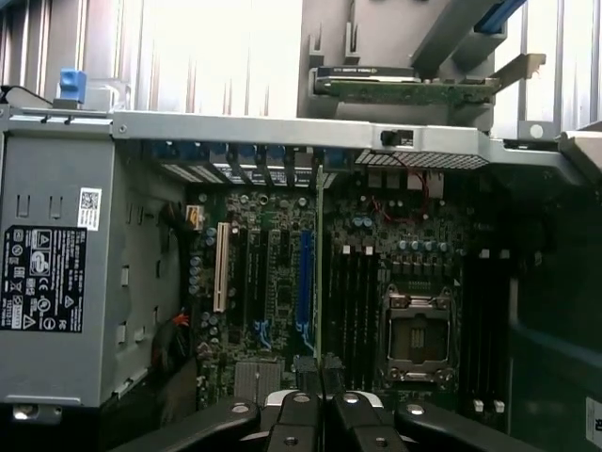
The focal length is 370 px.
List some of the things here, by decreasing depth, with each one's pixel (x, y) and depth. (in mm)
1. computer motherboard: [366, 271], 370 mm
2. blue plastic clip: [263, 335], 359 mm
3. green circuit board: [371, 92], 339 mm
4. blue plastic clip: [245, 151], 259 mm
5. blue plastic clip: [335, 157], 259 mm
6. blue plastic clip: [274, 152], 259 mm
7. blue plastic clip: [72, 82], 231 mm

